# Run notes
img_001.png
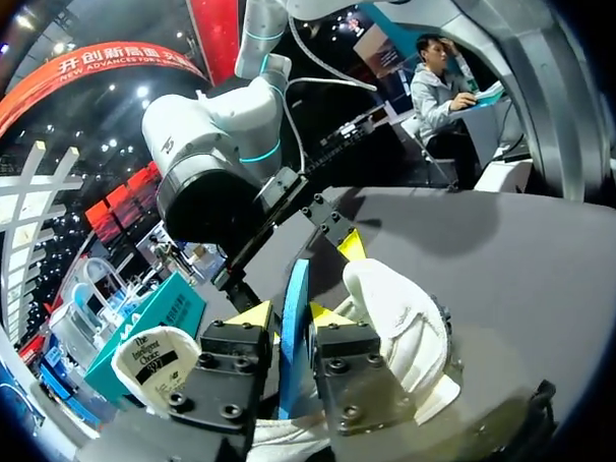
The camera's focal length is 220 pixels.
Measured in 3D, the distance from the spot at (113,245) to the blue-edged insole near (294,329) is 6.70 m.
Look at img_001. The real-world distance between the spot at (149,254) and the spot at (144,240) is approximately 0.46 m.
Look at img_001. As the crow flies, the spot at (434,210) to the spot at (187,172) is 0.34 m.
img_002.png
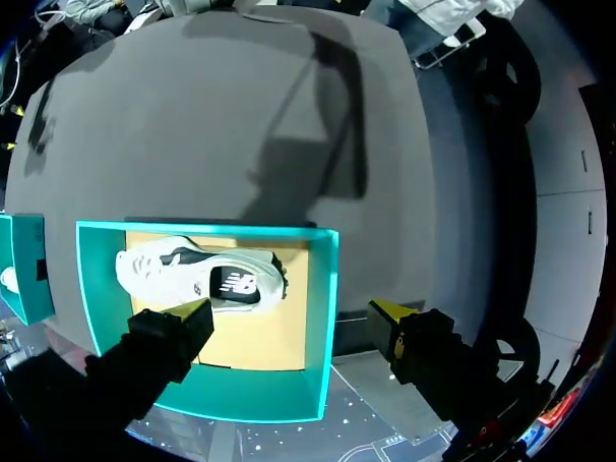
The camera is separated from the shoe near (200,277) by 0.24 m.
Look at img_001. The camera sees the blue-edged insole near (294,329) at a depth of 0.09 m.
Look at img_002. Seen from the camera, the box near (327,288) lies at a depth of 0.25 m.
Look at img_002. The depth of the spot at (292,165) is 0.36 m.
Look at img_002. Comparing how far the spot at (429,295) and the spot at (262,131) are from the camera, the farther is the spot at (429,295).
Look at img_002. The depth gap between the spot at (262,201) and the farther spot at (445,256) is 0.92 m.
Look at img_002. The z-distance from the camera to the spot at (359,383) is 0.25 m.
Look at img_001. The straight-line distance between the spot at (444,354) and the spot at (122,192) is 6.82 m.
